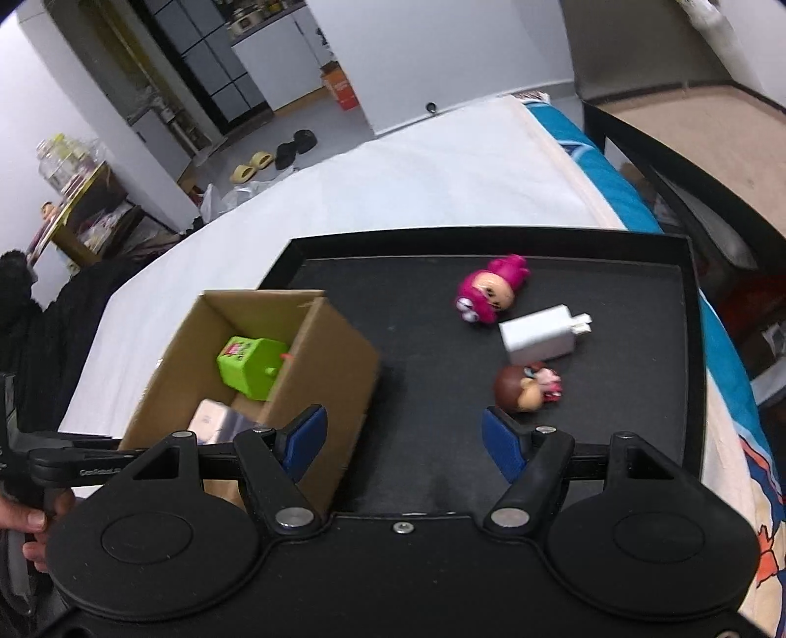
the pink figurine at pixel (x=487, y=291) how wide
roughly 3.6 centimeters
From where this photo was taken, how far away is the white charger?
Around 22.7 centimeters.
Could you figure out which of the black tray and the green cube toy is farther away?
The more distant is the green cube toy.
